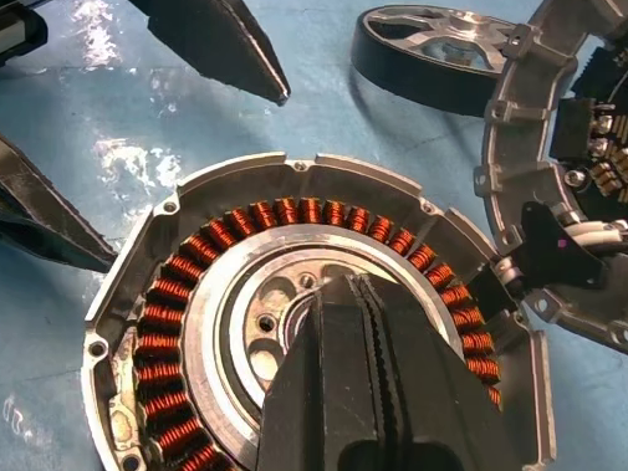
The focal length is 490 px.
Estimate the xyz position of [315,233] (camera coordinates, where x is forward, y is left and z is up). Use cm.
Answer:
(11.8, 0.0, 0.1)

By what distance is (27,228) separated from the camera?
0.323ft

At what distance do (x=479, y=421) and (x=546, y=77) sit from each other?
0.276 feet

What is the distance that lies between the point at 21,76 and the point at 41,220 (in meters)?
0.092

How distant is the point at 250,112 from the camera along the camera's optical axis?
17.4 cm

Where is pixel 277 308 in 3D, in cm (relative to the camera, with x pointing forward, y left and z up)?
(10.3, 0.8, -1.5)

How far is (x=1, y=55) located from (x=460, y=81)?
0.458 ft

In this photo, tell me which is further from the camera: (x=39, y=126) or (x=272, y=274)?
(x=39, y=126)

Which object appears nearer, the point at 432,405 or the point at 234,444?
the point at 432,405

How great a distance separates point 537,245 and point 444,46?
98mm

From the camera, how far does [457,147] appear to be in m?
0.188

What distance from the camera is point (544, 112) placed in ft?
0.370

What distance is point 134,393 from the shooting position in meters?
0.090

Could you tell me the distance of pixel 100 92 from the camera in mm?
162

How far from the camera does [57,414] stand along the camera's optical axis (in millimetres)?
106

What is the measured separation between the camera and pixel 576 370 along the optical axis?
5.76 inches

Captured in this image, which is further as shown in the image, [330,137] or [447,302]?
[330,137]

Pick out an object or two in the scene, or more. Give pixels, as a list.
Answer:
- short white wire [586,239]
